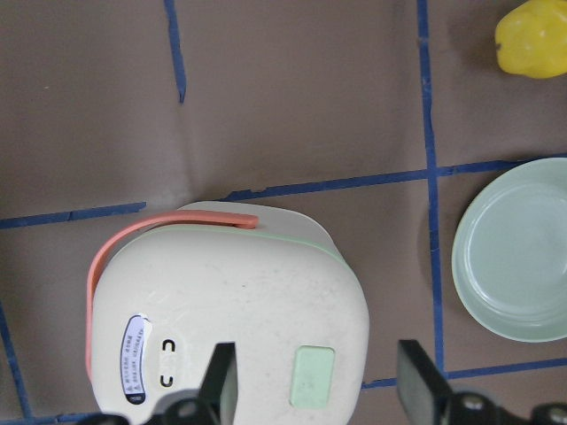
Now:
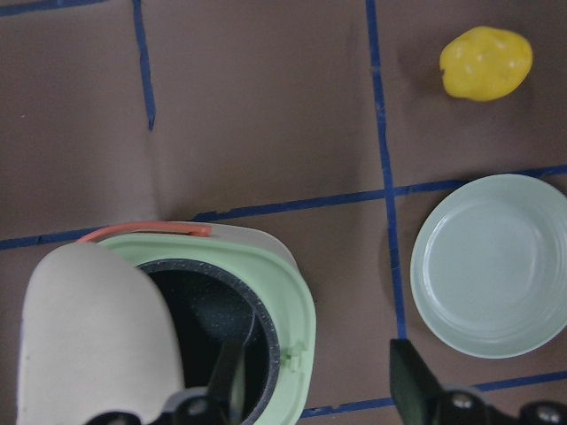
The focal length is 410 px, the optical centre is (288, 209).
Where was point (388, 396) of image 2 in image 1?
hidden
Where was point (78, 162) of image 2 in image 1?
[107, 137]
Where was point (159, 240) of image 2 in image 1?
[206, 232]
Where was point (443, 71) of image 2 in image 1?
[499, 45]
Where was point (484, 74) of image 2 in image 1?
[546, 49]
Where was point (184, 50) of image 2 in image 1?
[218, 17]
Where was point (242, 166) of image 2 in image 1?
[278, 143]
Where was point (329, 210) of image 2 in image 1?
[367, 190]
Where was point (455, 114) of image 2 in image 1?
[508, 90]
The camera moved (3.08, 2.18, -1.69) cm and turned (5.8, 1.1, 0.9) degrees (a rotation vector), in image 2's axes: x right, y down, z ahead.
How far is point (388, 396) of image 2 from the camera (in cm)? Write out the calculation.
Match in image 1: hidden, so can't triangulate
Estimated depth ~ 47.3 cm
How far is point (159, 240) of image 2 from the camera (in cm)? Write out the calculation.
Match in image 1: (206, 232)
Lens distortion: small
With the camera's turn undone = (206, 232) rotated by (-5.8, -1.1, -0.9) degrees = (198, 276)
Shift in x = 198 - 159 = 39 px
Pixels from centre = 198 - 288 = -90 px
Depth = (focal length * move right - pixels from centre * move ahead) / shift = (410 * 3.08 - (-90) * (-1.69)) / 39 = (1262.8 - 152.1) / 39 = 1110.7 / 39 = 28.5 cm
